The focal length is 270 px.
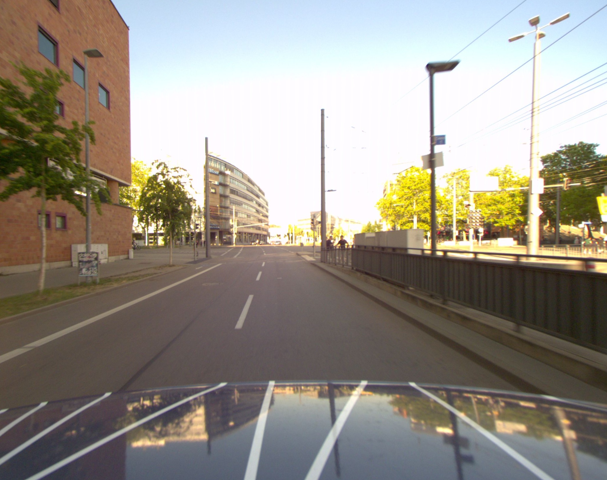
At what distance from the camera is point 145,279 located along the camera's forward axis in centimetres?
1182

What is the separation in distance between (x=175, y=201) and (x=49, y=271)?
25.6 ft

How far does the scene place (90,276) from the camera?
924cm

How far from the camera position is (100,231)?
17.9 metres

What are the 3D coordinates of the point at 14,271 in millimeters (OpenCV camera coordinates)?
(-13620, 1476, 11279)

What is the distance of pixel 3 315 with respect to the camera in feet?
18.8

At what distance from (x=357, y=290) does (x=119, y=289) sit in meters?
8.35

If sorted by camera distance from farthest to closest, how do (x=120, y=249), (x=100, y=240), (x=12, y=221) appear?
(x=120, y=249) > (x=100, y=240) > (x=12, y=221)

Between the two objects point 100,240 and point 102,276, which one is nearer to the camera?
point 102,276

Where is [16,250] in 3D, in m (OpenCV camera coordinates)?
(-13.66, 0.49, 11.43)

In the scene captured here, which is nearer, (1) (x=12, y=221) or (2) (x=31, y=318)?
(2) (x=31, y=318)

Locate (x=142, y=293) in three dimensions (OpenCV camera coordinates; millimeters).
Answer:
(-5629, 1863, 8826)

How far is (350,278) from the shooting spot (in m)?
10.4

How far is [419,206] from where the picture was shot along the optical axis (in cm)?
7045

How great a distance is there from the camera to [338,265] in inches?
505

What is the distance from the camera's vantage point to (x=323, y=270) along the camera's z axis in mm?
13319

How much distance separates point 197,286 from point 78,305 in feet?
12.4

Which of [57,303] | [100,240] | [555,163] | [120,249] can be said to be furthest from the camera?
[555,163]

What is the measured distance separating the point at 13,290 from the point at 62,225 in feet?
25.8

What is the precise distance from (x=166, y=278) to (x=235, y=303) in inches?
286

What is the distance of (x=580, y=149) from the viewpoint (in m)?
55.5

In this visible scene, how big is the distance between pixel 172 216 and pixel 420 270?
15741 mm
